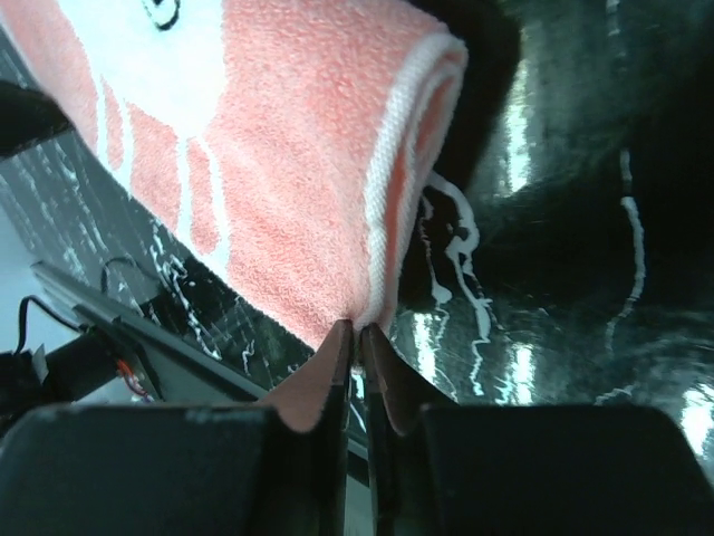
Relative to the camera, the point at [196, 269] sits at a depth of 10.4 in.
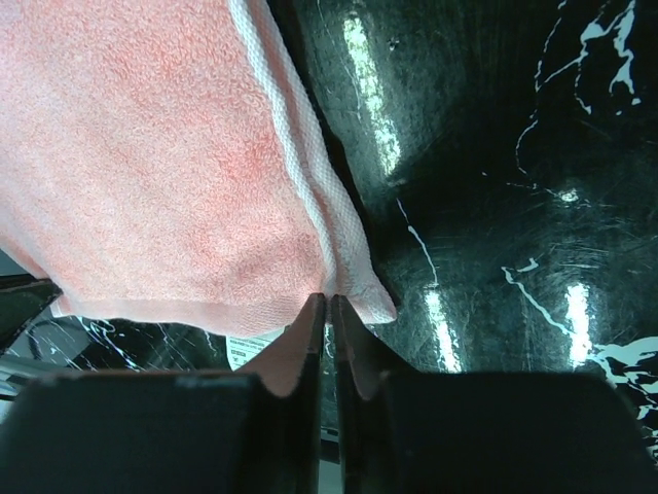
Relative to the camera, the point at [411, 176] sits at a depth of 4.7 in.
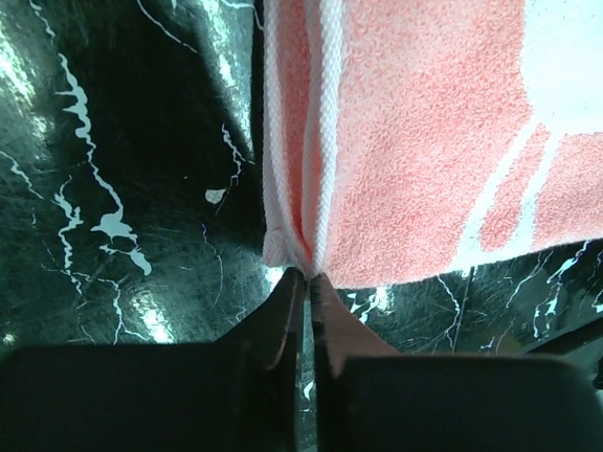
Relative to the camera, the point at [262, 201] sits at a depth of 5.4 in.
